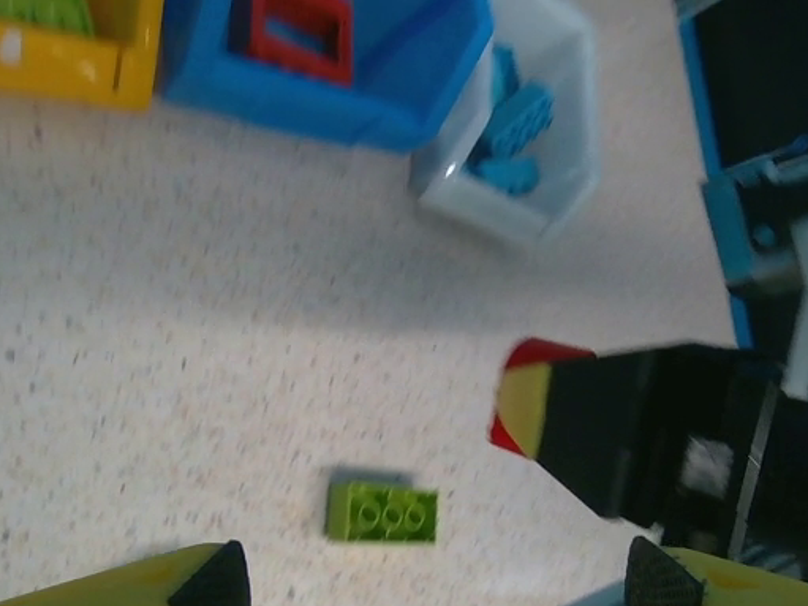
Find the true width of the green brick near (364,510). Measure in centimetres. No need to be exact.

Best guess: 3 cm.

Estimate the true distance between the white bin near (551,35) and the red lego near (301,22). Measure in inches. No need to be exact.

About 8 in, straight-line.

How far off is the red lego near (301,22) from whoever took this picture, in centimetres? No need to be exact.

About 37 cm.

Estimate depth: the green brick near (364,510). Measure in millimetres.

That's 339 mm.

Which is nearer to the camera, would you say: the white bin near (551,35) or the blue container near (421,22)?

That would be the blue container.

